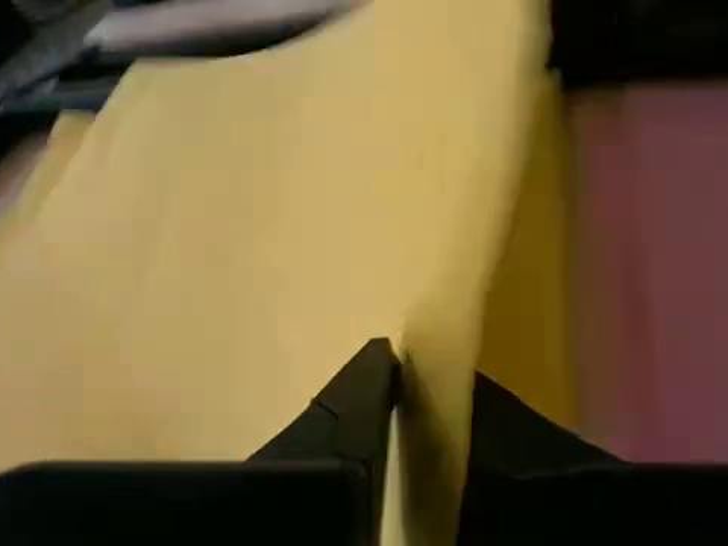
1. In the actual world, pixel column 674, row 449 is how far from pixel column 43, row 390? I need it in centimetres. A rough figure will do. Digits only.
22
2. Report the depth value at pixel column 43, row 390. I need it in centimetres. A rough figure will do. Digits only.
20
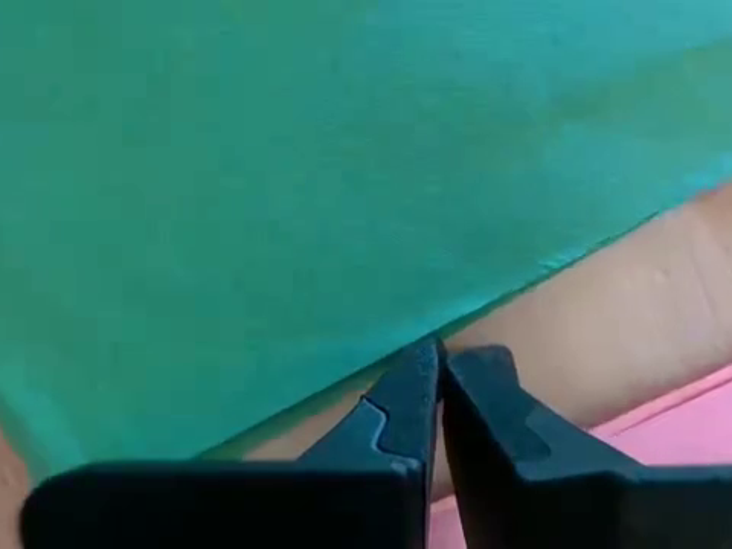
3. In the actual world, pixel column 540, row 31 is how far from pixel column 218, row 392? I need it in centimetres. A rough figure will do. Digits only.
11
4. Report the depth value at pixel column 266, row 421. I need it in centimetres. A rough figure will do. Digits only.
12
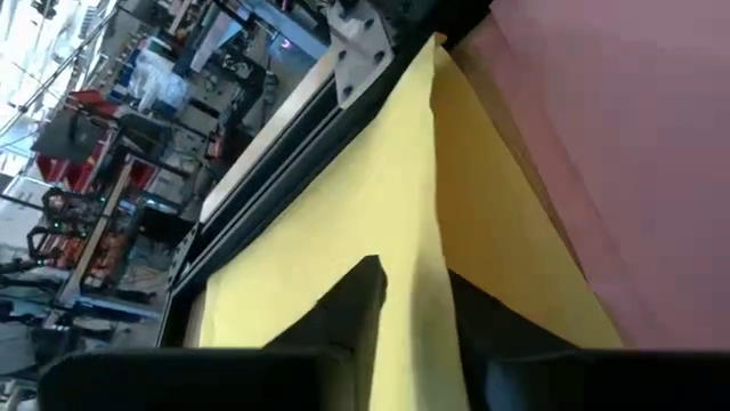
5. In the actual world, pixel column 173, row 67 is how far from pixel column 178, row 112? I need it in centimetres. A rough figure will do. Digits only.
57
6. Report the depth value at pixel column 468, row 38. I need it in centimetres. A rough figure will do. Digits only.
21
